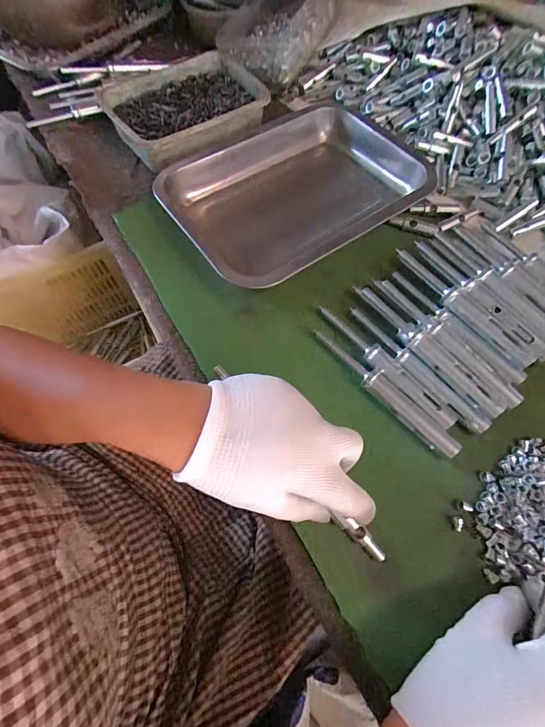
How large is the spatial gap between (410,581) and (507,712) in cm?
8.3

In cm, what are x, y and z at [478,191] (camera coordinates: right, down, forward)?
(22.0, -18.4, 39.5)

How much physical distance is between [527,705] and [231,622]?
0.798 ft

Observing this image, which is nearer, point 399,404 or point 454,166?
point 399,404

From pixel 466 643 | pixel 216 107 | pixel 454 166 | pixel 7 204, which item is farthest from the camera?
pixel 7 204

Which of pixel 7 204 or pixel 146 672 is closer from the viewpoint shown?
pixel 146 672

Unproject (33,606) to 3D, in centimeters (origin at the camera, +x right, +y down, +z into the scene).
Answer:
(-11.4, 11.7, 17.7)

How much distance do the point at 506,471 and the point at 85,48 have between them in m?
0.68

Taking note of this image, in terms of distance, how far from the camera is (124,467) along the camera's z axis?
0.42 metres

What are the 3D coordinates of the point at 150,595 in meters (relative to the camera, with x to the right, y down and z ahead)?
(-0.106, 0.202, 0.322)

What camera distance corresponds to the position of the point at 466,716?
0.18m

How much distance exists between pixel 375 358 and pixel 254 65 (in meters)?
0.46

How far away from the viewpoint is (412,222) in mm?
388

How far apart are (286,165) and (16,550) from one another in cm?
44.4

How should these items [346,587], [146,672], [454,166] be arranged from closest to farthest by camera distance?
[346,587], [146,672], [454,166]

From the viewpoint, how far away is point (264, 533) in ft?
1.32

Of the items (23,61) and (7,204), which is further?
(7,204)

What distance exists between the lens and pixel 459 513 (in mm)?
272

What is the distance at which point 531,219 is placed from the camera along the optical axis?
1.243 ft

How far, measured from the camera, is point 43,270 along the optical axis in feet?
2.62

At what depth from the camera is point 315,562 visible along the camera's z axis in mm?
263

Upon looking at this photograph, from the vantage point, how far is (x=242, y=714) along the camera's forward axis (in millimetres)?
325

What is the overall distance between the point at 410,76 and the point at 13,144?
0.91 meters
